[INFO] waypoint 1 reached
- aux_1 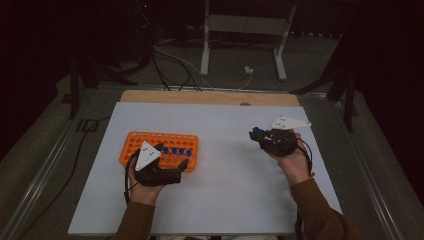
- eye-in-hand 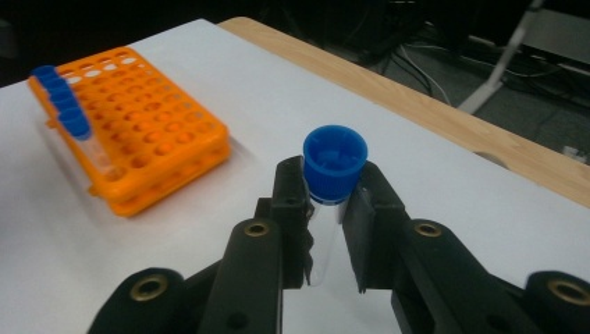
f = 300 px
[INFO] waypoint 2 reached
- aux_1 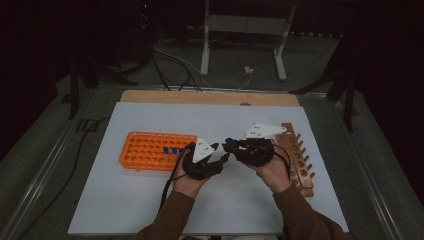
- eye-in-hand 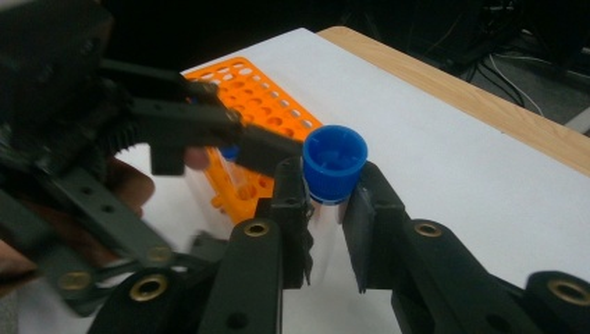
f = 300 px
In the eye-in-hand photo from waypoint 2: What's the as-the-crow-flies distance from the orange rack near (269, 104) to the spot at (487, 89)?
about 59.9 inches

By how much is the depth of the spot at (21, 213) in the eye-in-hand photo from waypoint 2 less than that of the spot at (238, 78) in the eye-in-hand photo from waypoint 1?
13.8 inches

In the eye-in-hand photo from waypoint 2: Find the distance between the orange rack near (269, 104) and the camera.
about 13.5 inches

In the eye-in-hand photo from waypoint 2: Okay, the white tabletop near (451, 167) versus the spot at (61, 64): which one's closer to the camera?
the spot at (61, 64)

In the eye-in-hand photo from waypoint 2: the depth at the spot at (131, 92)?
about 5.8 inches

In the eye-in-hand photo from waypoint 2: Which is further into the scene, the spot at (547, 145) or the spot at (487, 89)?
the spot at (487, 89)

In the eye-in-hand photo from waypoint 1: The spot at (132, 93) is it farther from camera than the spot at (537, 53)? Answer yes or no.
no

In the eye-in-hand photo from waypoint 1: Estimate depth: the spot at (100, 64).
about 14.9 inches

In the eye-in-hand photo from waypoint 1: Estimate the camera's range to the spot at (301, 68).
about 18.2 inches

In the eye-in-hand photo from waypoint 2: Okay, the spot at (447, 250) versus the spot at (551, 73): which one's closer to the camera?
the spot at (447, 250)

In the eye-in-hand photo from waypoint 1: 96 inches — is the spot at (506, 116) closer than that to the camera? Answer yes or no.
yes

